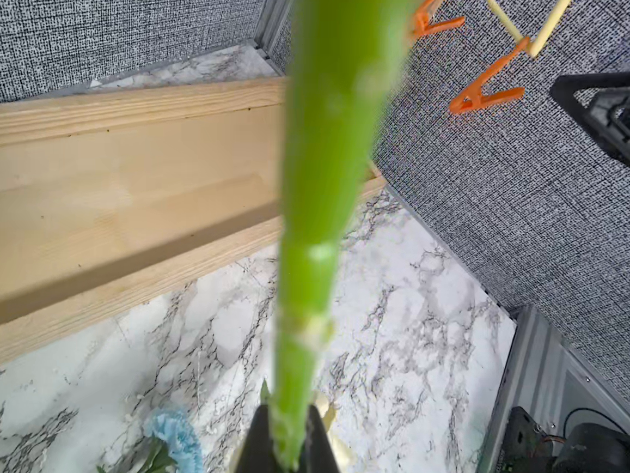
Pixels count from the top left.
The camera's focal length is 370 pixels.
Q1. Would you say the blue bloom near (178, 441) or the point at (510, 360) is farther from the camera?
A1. The point at (510, 360)

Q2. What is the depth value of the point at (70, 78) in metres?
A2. 0.462 m

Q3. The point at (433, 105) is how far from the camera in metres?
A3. 0.630 m

